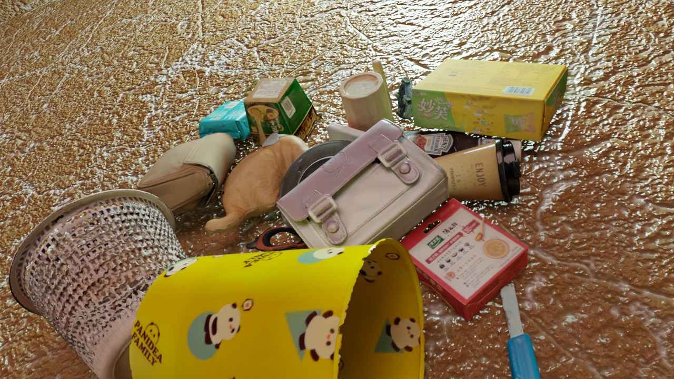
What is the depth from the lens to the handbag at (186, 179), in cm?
85.8
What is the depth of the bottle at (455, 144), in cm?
76.9
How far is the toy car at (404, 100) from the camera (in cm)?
90.2
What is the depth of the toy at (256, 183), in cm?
81.3
